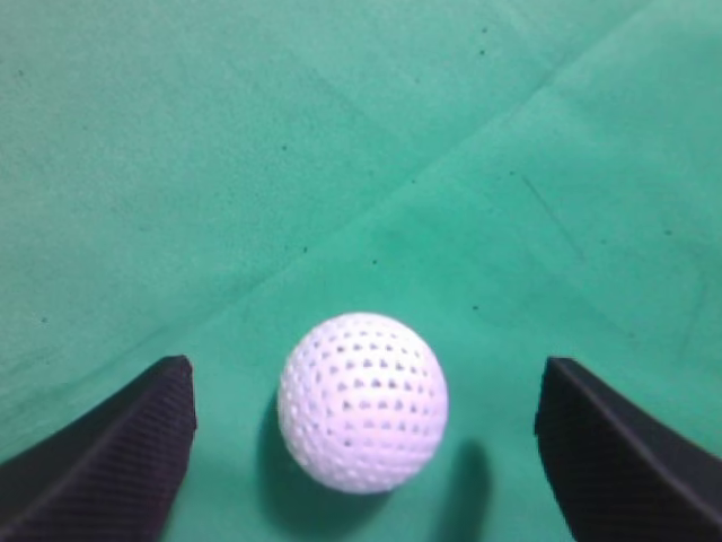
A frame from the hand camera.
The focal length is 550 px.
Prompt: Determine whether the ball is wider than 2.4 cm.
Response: yes

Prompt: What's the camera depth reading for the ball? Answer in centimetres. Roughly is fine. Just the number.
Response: 11

